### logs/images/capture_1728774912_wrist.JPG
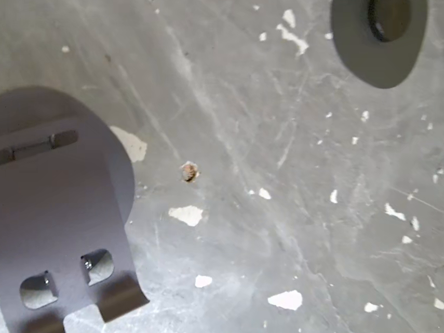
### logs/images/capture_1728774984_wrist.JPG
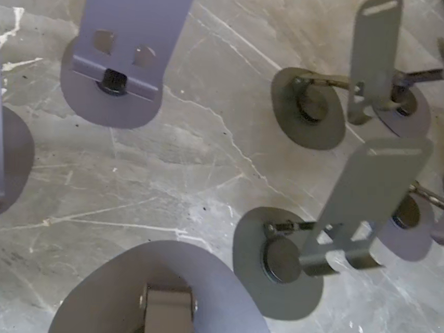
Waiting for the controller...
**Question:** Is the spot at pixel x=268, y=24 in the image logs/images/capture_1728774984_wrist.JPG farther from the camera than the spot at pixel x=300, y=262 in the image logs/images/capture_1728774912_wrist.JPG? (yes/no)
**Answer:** yes

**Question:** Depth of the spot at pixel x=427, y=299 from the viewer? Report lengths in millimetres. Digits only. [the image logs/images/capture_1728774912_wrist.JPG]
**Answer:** 301

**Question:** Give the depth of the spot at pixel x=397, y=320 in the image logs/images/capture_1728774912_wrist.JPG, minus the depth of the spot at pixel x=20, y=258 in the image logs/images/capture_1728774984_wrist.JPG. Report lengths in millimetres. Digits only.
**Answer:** 89

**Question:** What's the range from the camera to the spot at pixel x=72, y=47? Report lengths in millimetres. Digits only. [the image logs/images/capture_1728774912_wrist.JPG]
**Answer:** 151

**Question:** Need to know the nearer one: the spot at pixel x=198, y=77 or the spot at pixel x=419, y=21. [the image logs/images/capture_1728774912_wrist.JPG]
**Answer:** spot at pixel x=198, y=77

